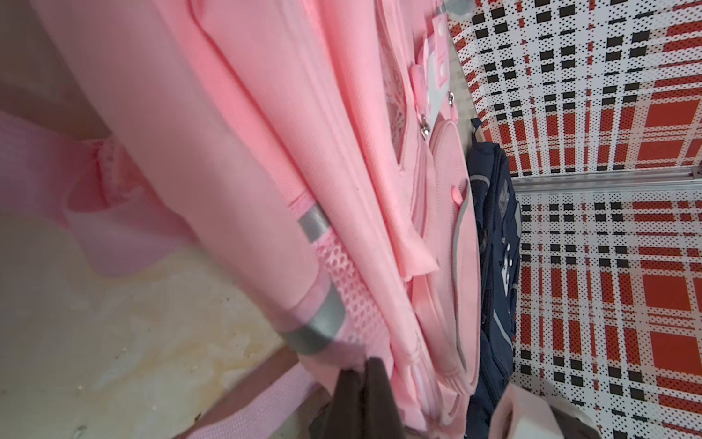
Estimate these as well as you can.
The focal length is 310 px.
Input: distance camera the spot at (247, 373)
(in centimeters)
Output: 18.4cm.
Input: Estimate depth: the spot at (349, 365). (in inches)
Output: 3.7in.
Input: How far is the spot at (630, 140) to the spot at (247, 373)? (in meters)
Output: 0.888m.
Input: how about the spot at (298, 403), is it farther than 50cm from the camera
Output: Nope.
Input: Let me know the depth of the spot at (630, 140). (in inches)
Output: 27.0in.
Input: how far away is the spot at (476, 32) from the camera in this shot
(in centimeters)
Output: 57.2cm.
